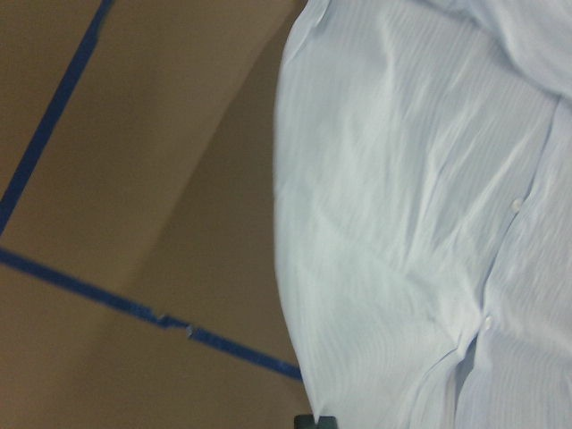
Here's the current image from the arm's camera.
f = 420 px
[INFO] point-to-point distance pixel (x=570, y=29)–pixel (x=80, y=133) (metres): 0.45
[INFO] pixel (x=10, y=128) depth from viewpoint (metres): 0.29
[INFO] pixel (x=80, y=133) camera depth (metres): 0.30
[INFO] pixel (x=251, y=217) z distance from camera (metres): 0.33
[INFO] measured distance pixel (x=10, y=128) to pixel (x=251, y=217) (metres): 0.18
